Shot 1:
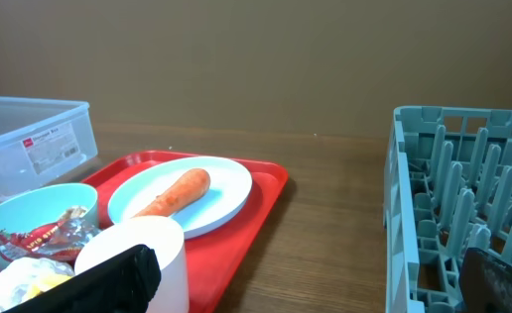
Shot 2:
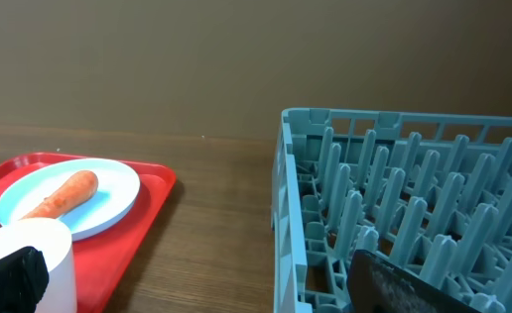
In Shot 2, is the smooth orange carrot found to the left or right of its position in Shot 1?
left

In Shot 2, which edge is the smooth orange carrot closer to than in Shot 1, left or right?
left

